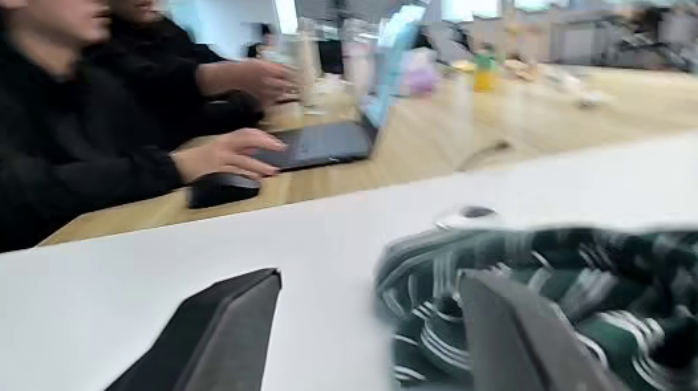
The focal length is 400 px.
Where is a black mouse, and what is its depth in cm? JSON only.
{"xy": [218, 188], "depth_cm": 49.7}
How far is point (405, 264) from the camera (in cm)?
23.6
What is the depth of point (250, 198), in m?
0.50
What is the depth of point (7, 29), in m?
0.65
